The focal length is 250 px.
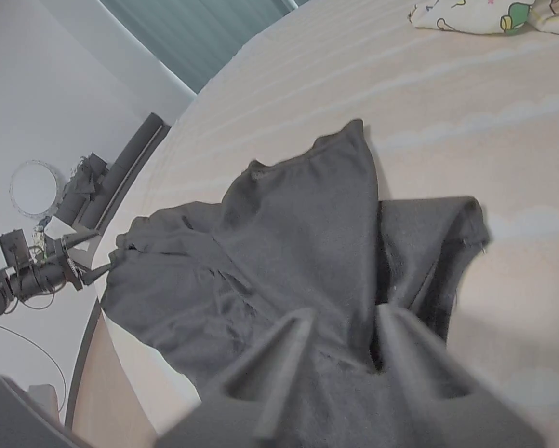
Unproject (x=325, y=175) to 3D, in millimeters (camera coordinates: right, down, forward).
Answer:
(35, -37, 192)

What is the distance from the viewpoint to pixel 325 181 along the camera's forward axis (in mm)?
189

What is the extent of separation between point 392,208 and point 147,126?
2633 millimetres

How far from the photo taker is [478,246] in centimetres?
10.0

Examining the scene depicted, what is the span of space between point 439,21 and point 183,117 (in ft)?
3.635

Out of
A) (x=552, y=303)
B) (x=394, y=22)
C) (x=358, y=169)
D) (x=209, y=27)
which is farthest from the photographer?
(x=209, y=27)

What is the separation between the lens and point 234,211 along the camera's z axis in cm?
24.5

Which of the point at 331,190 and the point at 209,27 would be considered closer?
the point at 331,190

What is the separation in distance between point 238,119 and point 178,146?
1.247 feet

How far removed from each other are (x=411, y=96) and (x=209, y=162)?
14.01 inches

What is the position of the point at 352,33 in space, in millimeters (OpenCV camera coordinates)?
(111, -321, 333)

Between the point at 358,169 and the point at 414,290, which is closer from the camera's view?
the point at 414,290

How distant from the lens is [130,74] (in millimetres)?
2010

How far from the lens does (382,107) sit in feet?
0.634

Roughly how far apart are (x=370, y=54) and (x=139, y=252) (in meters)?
0.482

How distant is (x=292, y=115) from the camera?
0.309 m

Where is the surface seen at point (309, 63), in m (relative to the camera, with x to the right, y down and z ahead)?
(0.042, -0.276, 0.380)

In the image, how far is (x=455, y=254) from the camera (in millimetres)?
107

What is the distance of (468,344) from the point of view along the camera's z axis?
0.286 feet

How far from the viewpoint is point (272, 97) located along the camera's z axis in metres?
0.402

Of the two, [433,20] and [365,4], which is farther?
[365,4]

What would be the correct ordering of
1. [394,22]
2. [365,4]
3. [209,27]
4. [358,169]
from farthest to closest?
[209,27]
[365,4]
[394,22]
[358,169]
